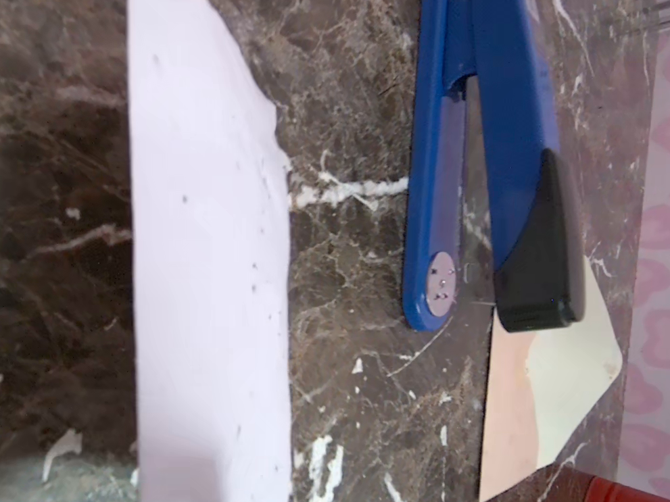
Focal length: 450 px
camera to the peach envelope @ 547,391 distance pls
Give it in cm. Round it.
39
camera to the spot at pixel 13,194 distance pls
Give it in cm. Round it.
9
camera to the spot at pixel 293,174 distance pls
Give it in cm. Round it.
17
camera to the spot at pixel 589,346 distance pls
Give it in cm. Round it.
43
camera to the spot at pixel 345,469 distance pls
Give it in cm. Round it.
20
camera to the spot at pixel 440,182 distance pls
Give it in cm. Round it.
23
